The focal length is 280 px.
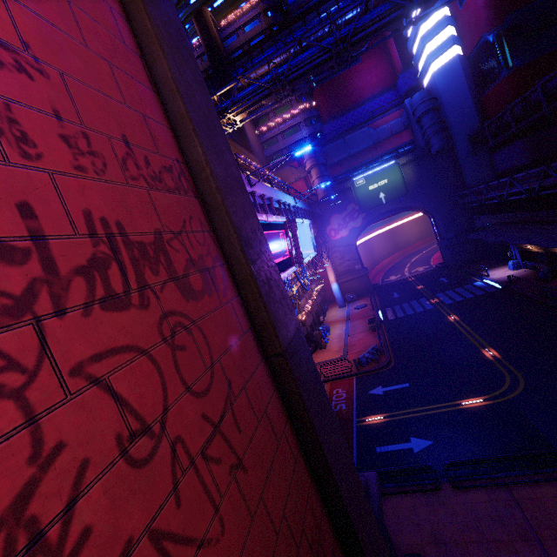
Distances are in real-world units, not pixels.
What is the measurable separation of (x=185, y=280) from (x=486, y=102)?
47.5 metres

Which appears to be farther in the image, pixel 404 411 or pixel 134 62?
pixel 404 411

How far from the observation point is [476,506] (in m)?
10.7

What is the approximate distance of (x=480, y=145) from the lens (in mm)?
35719

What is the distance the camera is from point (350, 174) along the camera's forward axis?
47094 millimetres

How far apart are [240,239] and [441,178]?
4740 centimetres

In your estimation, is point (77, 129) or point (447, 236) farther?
point (447, 236)

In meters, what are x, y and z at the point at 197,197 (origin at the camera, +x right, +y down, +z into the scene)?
(-1.14, -1.14, 3.90)

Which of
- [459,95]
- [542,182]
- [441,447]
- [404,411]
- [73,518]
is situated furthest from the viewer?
[459,95]

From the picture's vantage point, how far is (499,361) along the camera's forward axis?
18469 mm

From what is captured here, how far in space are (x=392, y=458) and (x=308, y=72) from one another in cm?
2635

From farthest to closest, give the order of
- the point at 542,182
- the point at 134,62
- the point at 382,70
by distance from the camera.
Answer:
1. the point at 382,70
2. the point at 542,182
3. the point at 134,62

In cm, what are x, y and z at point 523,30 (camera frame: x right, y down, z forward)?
(2581, -2618, 2934)

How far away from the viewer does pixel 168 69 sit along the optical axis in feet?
12.3

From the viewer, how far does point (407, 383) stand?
20.0 meters

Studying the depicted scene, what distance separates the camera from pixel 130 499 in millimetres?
1777

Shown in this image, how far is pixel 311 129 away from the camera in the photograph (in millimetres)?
54062

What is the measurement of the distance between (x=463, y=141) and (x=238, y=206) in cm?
4705

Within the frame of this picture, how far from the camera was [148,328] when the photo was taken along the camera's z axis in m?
2.36

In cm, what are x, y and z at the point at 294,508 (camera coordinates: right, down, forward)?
(20, 292, 353)

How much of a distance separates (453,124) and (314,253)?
32.6 m

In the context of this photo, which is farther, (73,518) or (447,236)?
(447,236)

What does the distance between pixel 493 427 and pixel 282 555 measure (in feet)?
52.3
